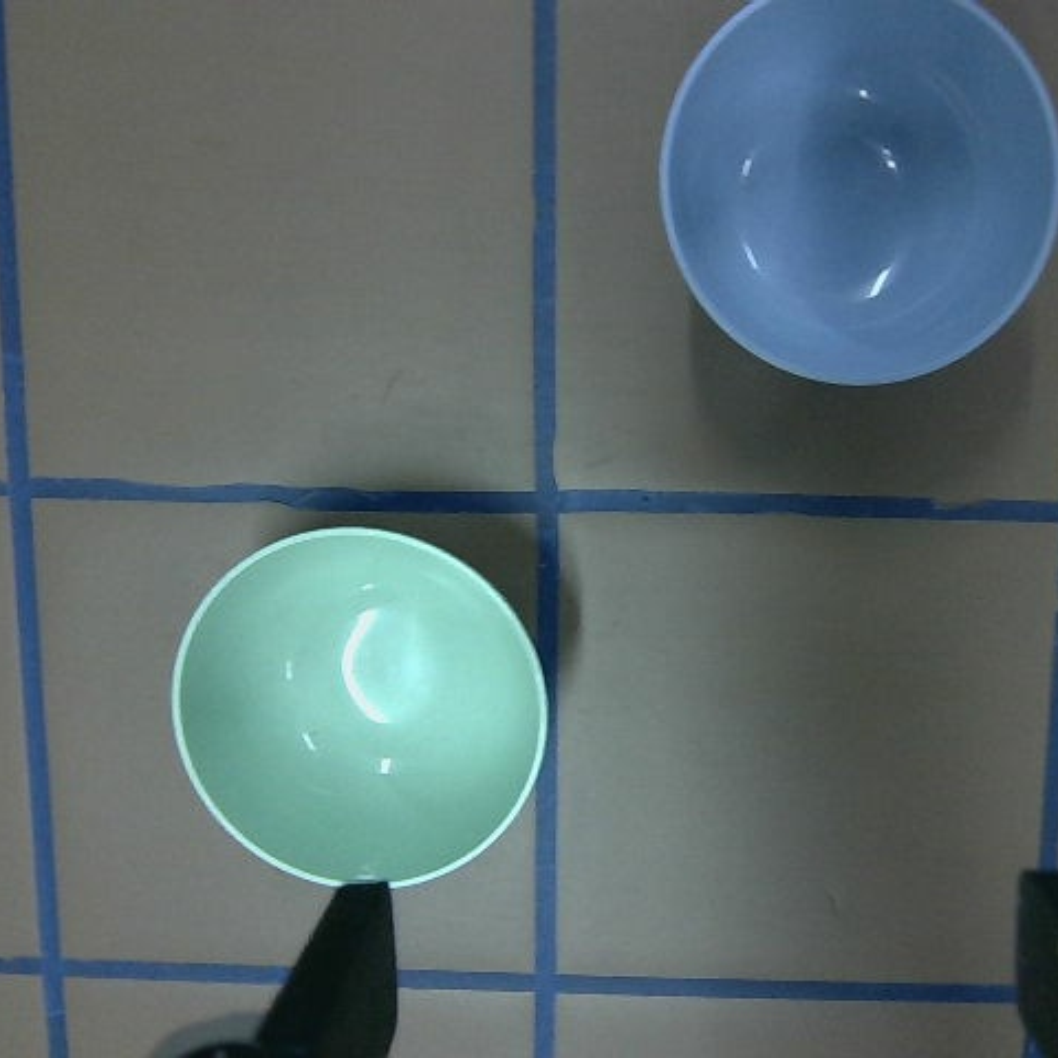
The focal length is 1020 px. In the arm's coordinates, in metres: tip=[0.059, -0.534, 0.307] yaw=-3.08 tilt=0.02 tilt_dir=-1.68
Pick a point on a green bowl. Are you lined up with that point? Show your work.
Green bowl: pixel (360, 706)
Going straight down, the gripper lands at: (648, 594)
Error right in the picture ≈ -0.135 m
Error up in the picture ≈ -0.049 m
Picture right, in the arm's axes = (cos(yaw), sin(yaw)) = (cos(-3.08), sin(-3.08)) = (-0.998, -0.062)
Picture up, in the arm's axes = (-sin(yaw), cos(yaw)) = (0.062, -0.998)
Move = error right · picture right + error up · picture up = -0.135 · (-0.998, -0.062) + (-0.049) · (0.062, -0.998) = (0.132, 0.057) m
New position = tip + move = (0.059, -0.534) + (0.132, 0.057) = (0.191, -0.477) m
Length of the move = √(0.132² + 0.057²) = 0.144 m
Lined up (within 0.02 m)? 0.144 ≥ 0.02, so no
